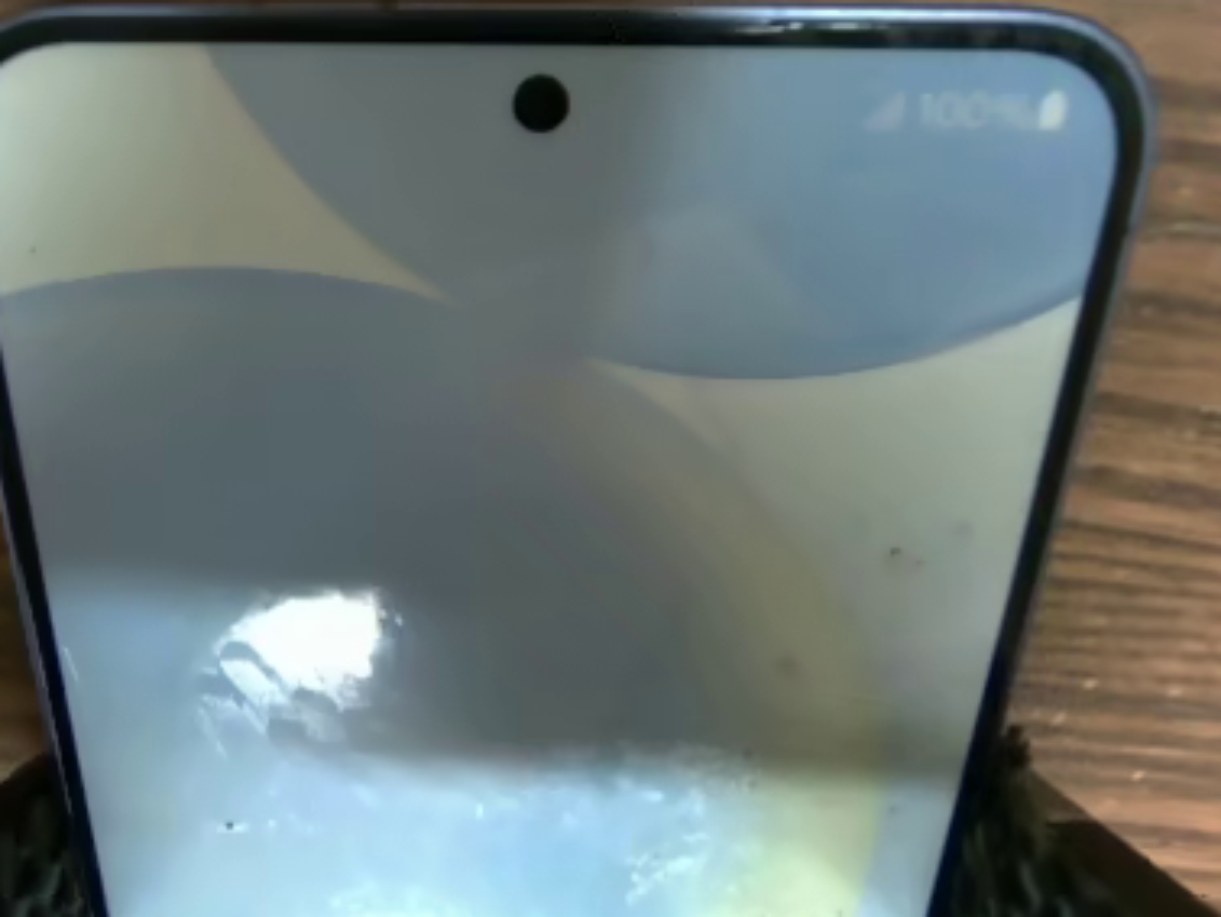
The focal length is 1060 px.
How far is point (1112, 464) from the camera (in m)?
0.083
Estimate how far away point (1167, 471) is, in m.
0.083
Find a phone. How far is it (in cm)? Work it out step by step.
Position in the image: (536, 325)
Edge pixels: (8, 516), (1054, 516)
Span in pixels = 1054 − 8 = 1046 px
Actual span ≈ 7.9 cm
Distance = focal length × actual span ÷ span in pixels = 1060 × 7.9 ÷ 1046 = 8.0 cm
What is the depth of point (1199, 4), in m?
0.069
